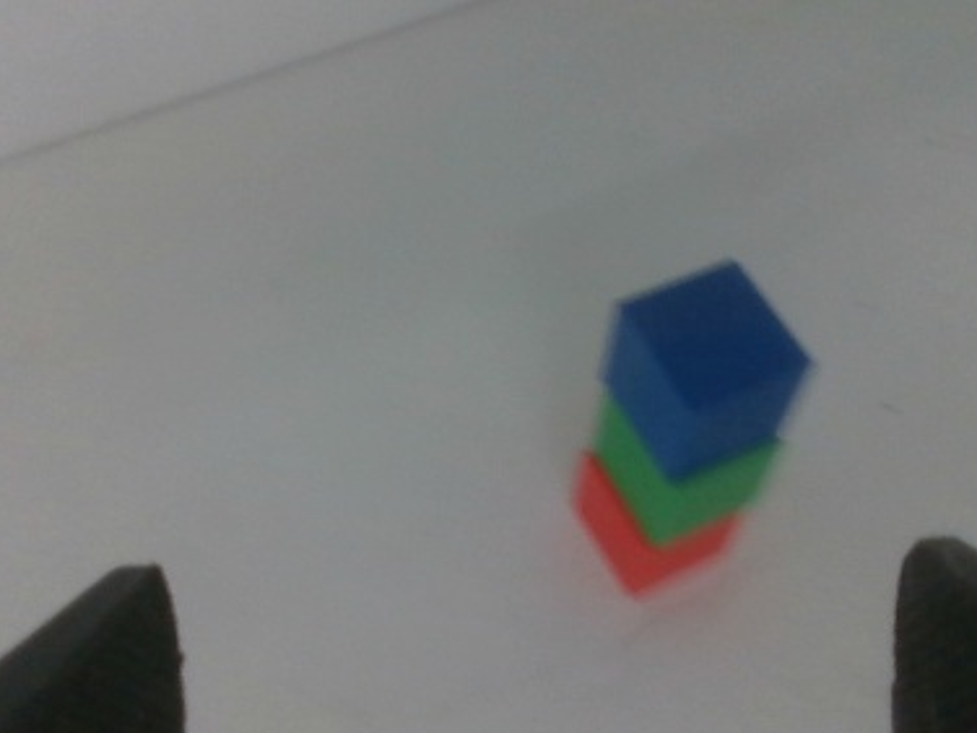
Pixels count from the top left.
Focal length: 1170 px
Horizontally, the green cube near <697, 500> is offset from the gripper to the right.
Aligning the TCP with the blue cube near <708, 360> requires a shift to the right.
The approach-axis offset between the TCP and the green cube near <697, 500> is 11.4 inches.
